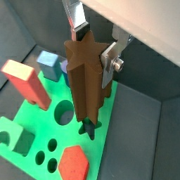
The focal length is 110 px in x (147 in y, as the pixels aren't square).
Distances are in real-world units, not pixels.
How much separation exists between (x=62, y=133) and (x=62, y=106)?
66mm

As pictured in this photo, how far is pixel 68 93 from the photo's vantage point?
29.8cm

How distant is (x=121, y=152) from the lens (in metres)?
0.28

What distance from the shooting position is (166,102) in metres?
0.31

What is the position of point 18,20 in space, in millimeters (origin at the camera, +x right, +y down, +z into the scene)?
(-274, -206, 430)

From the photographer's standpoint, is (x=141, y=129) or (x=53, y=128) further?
(x=141, y=129)

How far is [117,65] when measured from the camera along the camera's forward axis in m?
0.11

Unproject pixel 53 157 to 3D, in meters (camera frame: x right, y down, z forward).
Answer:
(-0.076, 0.109, 0.236)

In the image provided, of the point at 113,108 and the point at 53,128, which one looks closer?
the point at 53,128

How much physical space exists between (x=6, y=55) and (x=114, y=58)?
443 millimetres

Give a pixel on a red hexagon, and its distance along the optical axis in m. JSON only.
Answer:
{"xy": [73, 164], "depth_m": 0.182}

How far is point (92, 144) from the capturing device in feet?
0.79

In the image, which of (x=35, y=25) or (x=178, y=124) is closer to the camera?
(x=178, y=124)

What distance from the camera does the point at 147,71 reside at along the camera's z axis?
28.8 centimetres

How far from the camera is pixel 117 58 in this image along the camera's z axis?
10.7 cm

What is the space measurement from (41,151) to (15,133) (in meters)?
0.07

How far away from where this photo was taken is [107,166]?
267 mm

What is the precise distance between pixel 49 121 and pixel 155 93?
0.30 metres
